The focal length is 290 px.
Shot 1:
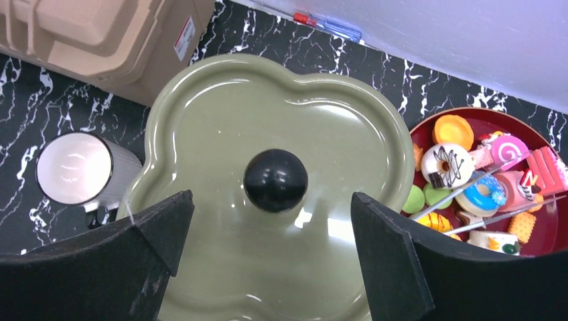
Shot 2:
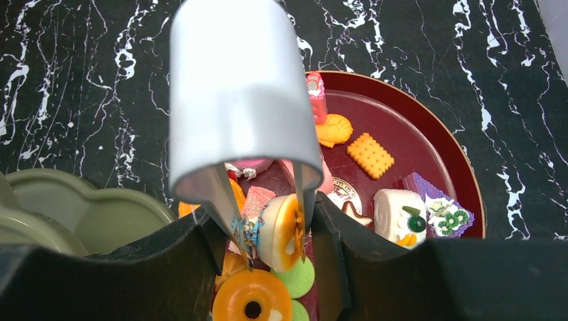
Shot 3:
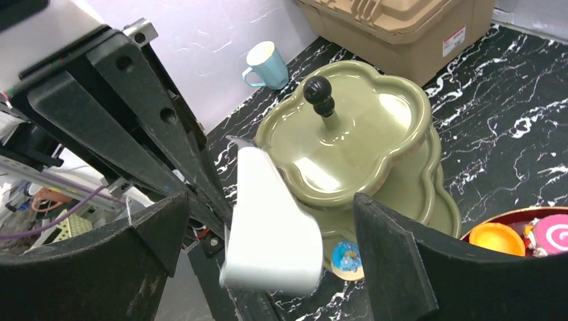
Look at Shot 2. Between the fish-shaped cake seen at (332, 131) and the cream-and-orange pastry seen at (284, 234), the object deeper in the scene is the fish-shaped cake.
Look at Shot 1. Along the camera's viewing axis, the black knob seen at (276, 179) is 12.5 centimeters out.
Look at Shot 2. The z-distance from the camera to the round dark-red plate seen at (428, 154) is 32.5 centimeters.
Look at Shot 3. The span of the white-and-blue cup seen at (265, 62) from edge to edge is 10.9 centimeters.
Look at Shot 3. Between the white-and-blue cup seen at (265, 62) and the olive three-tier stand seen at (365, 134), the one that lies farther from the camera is the white-and-blue cup.
